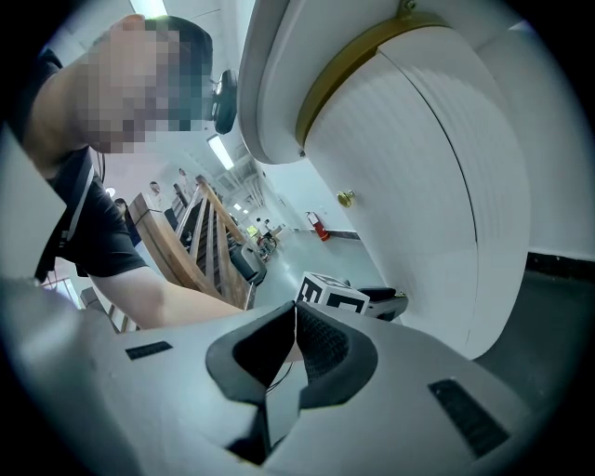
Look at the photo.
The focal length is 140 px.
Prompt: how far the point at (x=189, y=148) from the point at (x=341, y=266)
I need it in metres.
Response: 2.91

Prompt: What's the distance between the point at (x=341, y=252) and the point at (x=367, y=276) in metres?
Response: 0.51

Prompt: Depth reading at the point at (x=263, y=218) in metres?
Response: 4.51

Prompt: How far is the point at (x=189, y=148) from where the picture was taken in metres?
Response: 1.77

